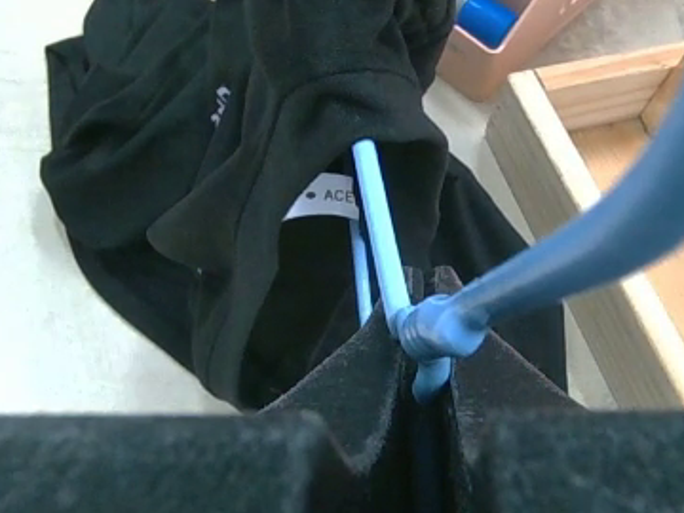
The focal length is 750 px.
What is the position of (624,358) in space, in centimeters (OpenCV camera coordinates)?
(13.0, 4.7, 33.6)

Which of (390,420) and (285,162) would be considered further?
(285,162)

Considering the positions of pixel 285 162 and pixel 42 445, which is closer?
pixel 42 445

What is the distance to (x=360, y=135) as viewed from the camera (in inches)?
6.72

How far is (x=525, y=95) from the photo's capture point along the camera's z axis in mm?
370

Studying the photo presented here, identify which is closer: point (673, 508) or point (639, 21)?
point (673, 508)

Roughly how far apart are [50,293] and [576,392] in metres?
0.251

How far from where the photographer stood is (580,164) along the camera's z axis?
352 millimetres

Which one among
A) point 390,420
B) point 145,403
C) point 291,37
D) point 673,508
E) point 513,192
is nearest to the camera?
point 673,508

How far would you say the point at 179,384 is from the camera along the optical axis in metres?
0.344

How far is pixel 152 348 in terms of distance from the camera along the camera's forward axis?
351 millimetres

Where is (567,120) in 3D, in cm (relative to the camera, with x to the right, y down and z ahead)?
(12.6, -7.6, 40.4)

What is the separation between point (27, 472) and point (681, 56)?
0.425m

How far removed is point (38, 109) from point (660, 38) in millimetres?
384

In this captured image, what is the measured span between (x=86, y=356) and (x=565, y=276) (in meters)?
0.311

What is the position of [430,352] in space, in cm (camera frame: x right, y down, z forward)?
(1.1, 1.2, 9.6)

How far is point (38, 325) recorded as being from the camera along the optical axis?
353mm

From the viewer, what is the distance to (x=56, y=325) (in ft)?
1.159

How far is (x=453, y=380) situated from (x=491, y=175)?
0.332 m

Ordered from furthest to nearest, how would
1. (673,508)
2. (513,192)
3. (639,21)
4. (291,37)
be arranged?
(639,21), (513,192), (291,37), (673,508)

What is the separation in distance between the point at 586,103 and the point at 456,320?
34.2 cm

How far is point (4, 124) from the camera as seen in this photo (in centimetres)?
40.1

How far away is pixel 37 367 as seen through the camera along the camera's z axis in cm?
34.4
